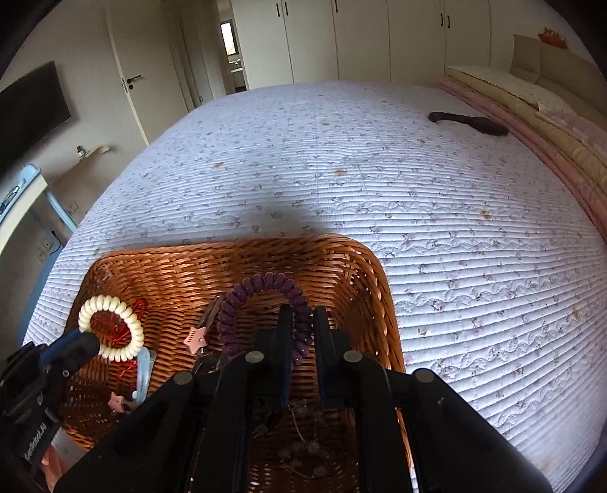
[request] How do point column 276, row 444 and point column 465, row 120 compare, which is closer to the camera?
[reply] Point column 276, row 444
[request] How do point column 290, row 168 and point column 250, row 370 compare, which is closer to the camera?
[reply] Point column 250, row 370
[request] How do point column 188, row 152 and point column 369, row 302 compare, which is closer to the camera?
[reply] Point column 369, row 302
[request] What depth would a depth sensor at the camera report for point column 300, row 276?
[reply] 182 millimeters
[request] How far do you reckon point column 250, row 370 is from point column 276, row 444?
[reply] 107 millimeters
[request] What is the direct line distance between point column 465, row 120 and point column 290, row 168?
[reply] 604 millimeters
